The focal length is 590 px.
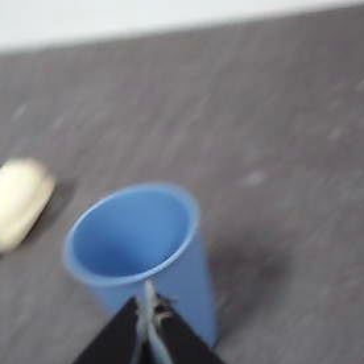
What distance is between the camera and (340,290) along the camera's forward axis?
1.353 ft

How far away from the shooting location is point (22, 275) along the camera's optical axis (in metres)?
0.508

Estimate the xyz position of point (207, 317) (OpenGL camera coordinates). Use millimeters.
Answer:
(17, -88, -383)

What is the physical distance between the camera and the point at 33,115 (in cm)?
73.1

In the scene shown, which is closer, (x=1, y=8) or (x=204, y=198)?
(x=204, y=198)

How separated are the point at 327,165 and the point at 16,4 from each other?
0.570 metres

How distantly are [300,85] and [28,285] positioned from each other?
1.107 feet

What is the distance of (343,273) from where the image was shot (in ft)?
1.387

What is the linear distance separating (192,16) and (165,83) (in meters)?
0.152

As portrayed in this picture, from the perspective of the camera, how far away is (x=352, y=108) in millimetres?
567

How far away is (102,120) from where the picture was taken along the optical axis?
674mm

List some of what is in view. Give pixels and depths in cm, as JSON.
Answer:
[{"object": "cup", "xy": [140, 245], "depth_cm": 40.1}]

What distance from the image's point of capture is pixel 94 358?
0.098m

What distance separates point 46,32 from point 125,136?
1.117ft

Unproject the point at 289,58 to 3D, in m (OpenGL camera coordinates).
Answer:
(0.118, 0.137, -0.671)

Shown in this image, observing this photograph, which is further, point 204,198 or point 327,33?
point 327,33

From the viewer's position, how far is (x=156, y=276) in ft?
1.057
